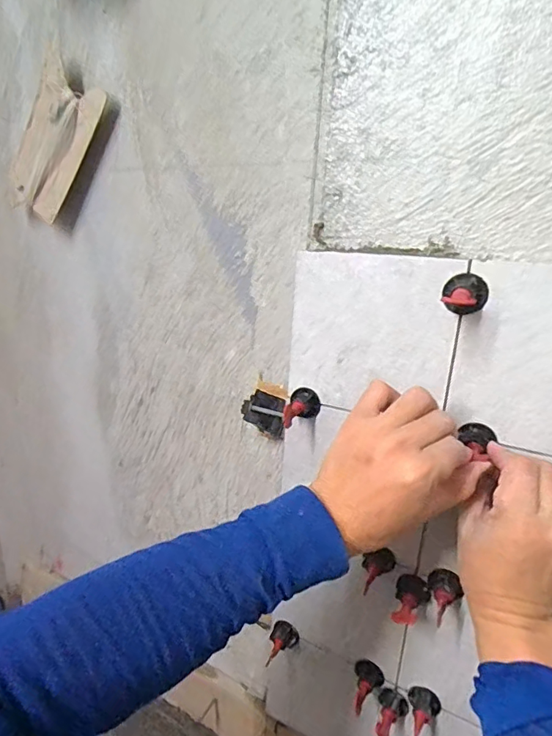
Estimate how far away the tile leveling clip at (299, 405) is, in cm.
45.7
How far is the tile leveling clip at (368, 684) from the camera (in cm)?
50.1
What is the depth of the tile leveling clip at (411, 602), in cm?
44.9
